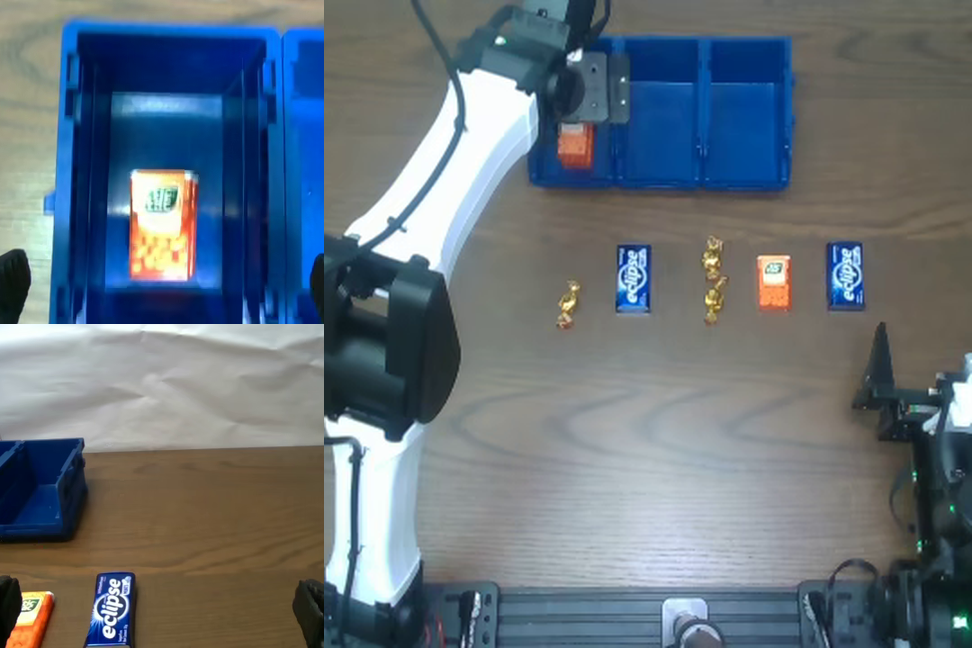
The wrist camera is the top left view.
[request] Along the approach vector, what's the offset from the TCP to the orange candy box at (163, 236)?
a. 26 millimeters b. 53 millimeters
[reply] b
